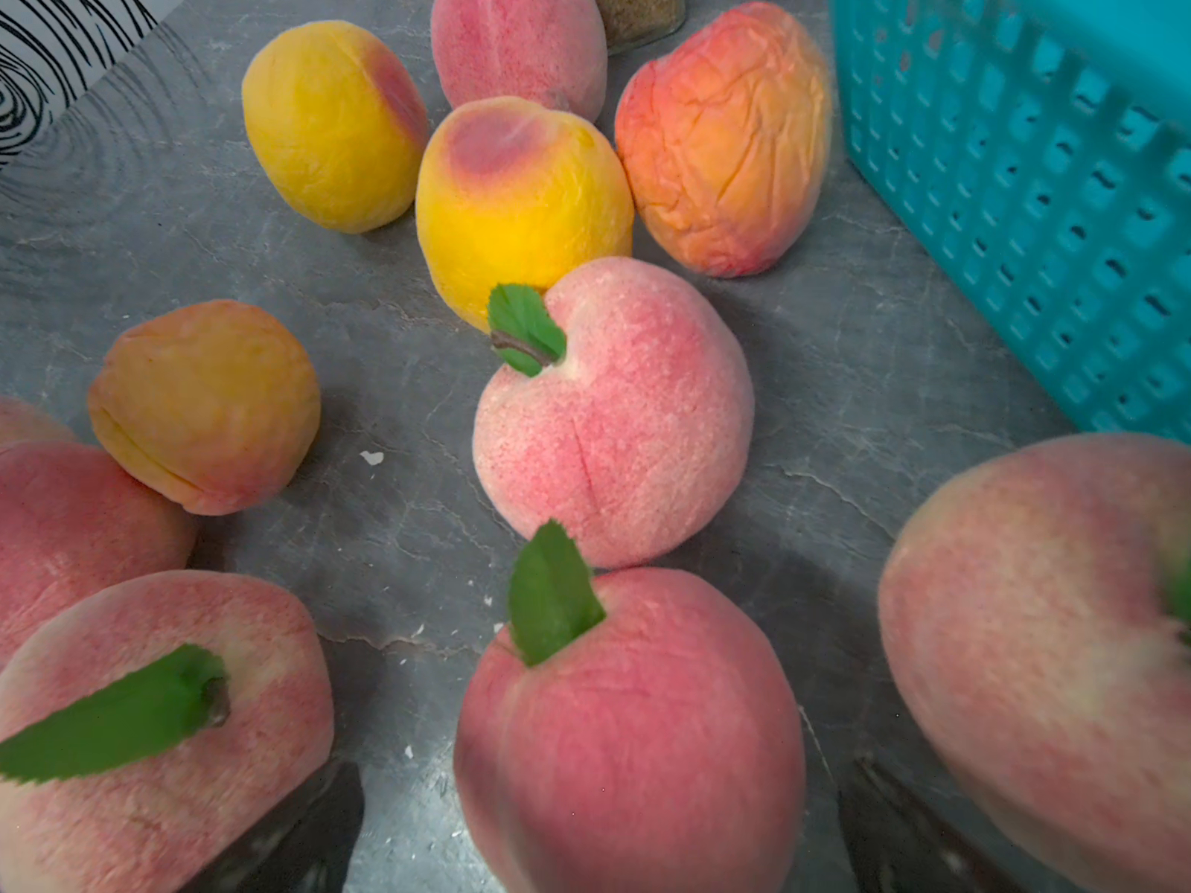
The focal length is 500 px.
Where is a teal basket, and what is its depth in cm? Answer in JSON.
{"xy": [1095, 146], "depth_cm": 9.5}
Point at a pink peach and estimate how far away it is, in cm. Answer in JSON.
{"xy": [127, 829], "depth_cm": 10.8}
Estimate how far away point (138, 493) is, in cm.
17.8
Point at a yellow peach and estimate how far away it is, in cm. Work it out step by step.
Location: (336, 113)
Edges: (260, 165), (415, 87)
Apparent size = sqrt((415 - 260)^2 + (165 - 87)^2) = 174 px
Physical size ≈ 7.4 cm
Depth = focal length * physical size / apparent size = 500 * 7.4 / 174 = 21.3 cm
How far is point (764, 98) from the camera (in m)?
0.141
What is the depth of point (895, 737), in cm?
13.3
